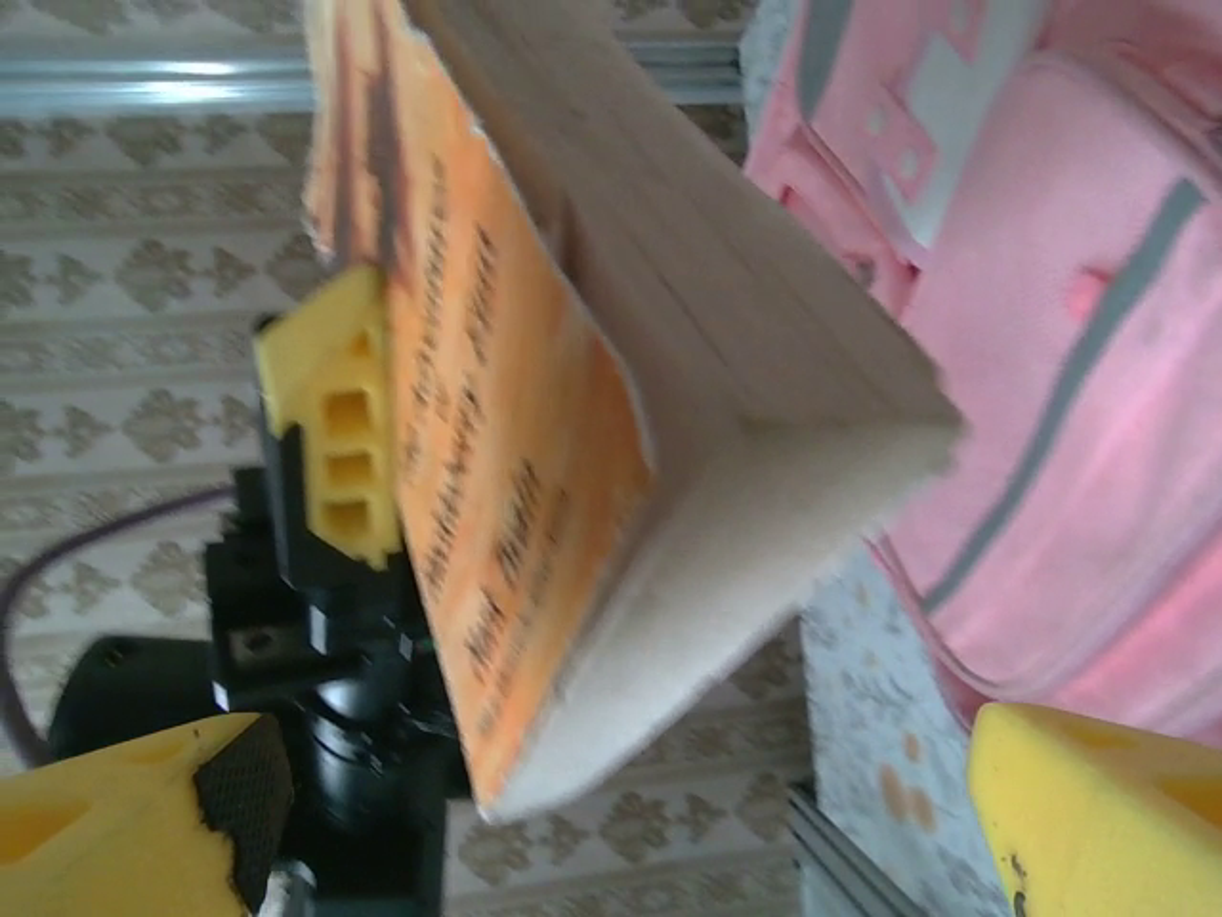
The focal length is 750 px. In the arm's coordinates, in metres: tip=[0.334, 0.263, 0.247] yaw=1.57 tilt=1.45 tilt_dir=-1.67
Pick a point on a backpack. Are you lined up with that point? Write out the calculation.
Backpack: at (1070, 363)
Going straight down, the gripper lands: right of the image
Gap right in the image ≈ -0.121 m
Gap up in the image ≈ 0.016 m
Image right, in the arm's axes = (cos(yaw), sin(yaw)) = (cos(1.57), sin(1.57)) = (0.001, 1.000)
Image up, in the arm's axes = (-sin(yaw), cos(yaw)) = (-1.000, 0.001)
Move = gap right × image right + gap up × image up = -0.121 × (0.001, 1.000) + 0.016 × (-1.000, 0.001) = (-0.016, -0.121) m
Target = tip + move = (0.334, 0.263) + (-0.016, -0.121) = (0.318, 0.142) m
Length of the move = √((-0.016)² + (-0.121)²) = 0.122 m
Lined up (within 0.02 m)? 0.122 ≥ 0.02, so no
